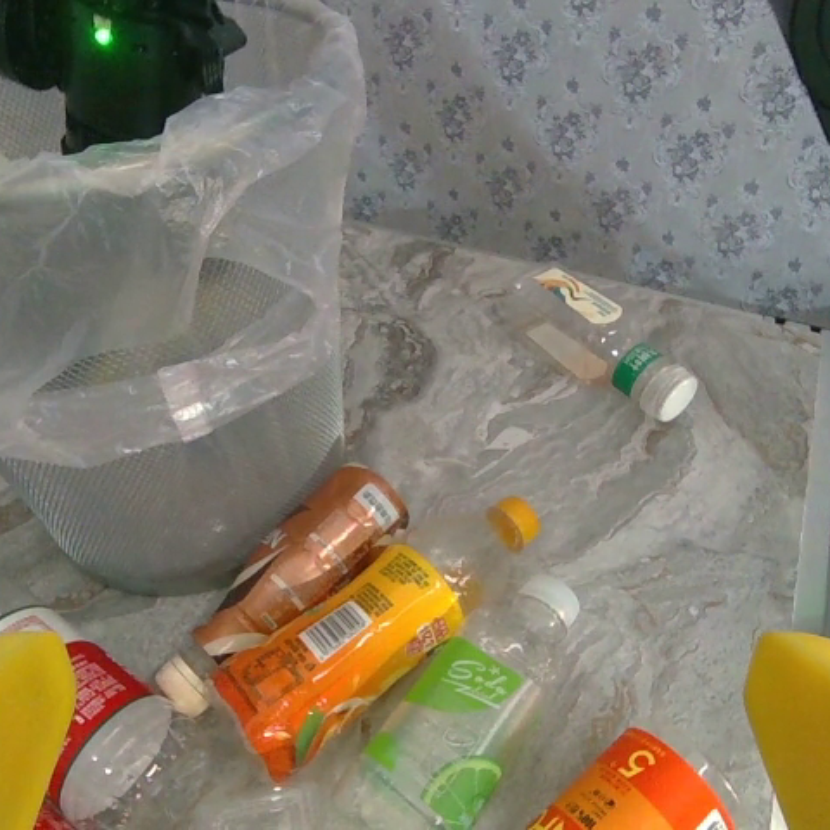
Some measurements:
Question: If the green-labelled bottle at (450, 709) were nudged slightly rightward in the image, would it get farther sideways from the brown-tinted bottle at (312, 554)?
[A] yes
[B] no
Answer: A

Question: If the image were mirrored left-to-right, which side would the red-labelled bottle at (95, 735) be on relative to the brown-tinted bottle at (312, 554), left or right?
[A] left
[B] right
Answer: B

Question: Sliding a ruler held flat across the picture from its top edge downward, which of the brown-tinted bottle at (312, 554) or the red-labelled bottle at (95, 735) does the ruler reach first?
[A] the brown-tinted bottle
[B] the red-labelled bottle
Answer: A

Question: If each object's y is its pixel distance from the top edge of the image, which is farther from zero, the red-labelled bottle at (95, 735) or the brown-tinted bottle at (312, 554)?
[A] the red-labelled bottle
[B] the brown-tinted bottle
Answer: A

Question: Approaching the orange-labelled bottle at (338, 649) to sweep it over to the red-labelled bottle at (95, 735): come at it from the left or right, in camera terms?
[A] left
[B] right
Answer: B

